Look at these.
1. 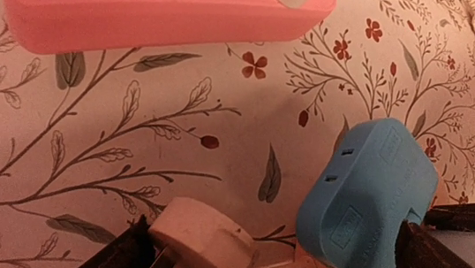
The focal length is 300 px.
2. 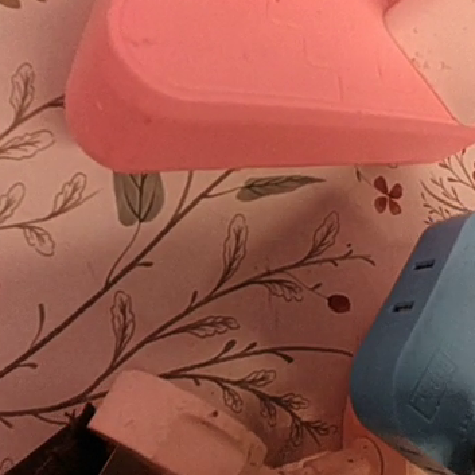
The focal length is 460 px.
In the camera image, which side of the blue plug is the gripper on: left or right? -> left
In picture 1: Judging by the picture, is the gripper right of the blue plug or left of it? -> left
